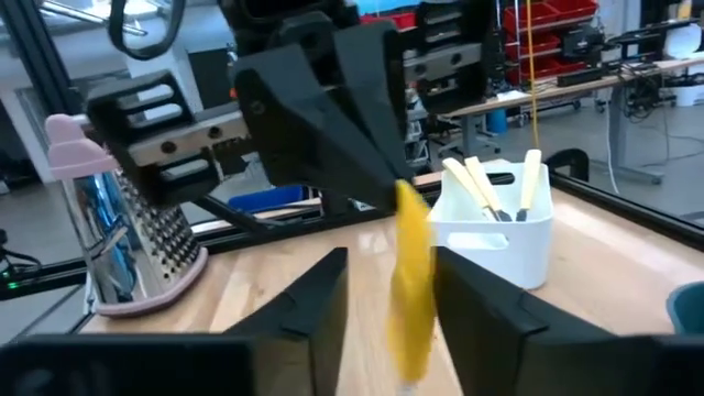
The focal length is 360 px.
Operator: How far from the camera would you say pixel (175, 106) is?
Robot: 15.4 cm
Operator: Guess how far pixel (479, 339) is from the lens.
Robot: 7.3 cm
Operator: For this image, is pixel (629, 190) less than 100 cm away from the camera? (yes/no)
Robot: No
